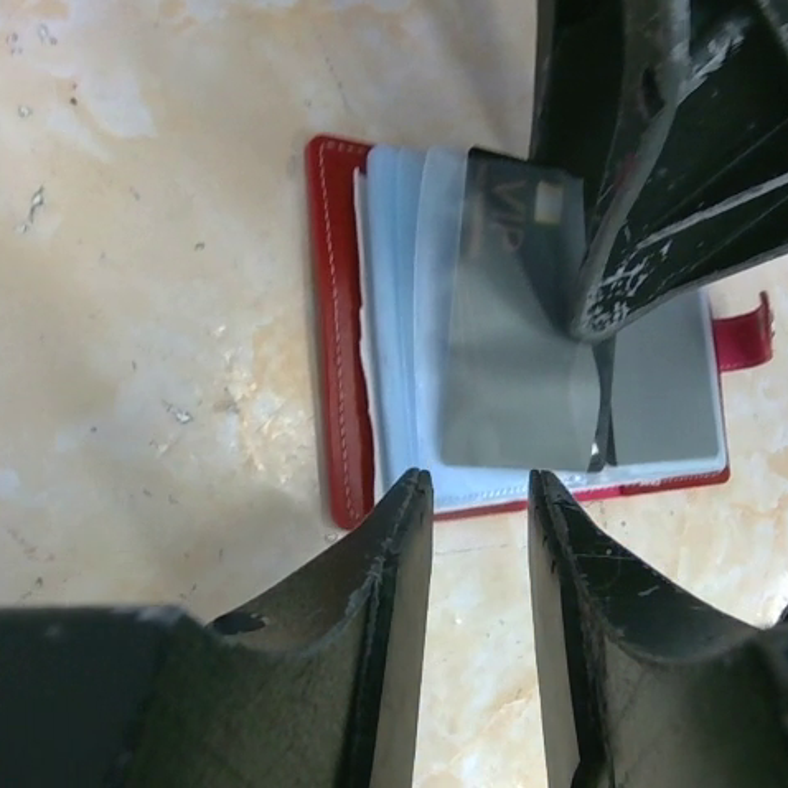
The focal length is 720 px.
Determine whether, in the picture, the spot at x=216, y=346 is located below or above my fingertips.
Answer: above
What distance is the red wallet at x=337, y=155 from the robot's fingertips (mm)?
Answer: 99 mm
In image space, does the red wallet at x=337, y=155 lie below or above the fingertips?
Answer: above
